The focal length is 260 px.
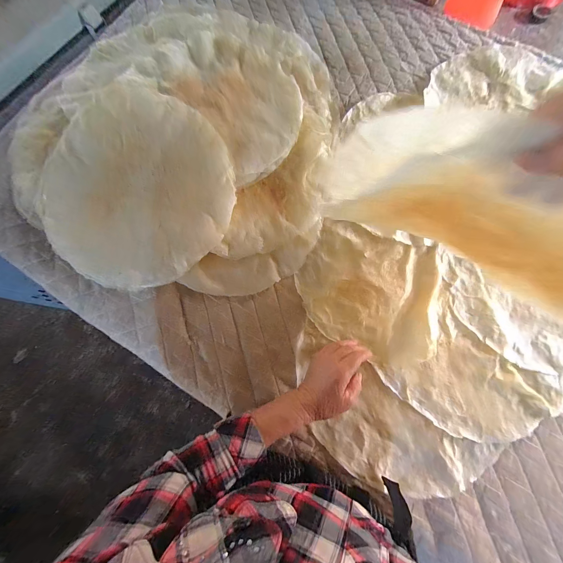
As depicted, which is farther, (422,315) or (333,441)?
(422,315)

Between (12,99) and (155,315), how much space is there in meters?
0.718

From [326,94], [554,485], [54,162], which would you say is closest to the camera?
[554,485]

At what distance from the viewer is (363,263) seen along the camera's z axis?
1.670 feet

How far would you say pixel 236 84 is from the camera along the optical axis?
564 mm

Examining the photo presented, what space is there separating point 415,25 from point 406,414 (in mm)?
894

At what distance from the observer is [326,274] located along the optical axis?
0.505 metres

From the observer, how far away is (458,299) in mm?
491

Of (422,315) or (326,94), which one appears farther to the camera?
(326,94)

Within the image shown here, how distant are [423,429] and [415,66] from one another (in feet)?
2.576

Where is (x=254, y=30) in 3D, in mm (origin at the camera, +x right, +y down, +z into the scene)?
(-63, -596, 624)

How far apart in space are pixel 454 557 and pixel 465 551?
0.060 ft

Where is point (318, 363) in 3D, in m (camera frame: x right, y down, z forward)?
(0.059, 0.130, 0.418)

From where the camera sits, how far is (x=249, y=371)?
1.524 feet

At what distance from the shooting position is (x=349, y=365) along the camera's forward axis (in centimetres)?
38.7

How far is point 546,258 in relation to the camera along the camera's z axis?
234 mm

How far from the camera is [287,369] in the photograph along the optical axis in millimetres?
462

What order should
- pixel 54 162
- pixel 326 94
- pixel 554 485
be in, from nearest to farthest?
pixel 554 485 → pixel 54 162 → pixel 326 94

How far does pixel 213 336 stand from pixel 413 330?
360mm

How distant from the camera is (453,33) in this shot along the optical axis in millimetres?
649

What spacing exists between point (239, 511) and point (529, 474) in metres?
0.487

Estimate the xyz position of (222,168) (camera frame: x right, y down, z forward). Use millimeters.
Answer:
(-112, -213, 496)
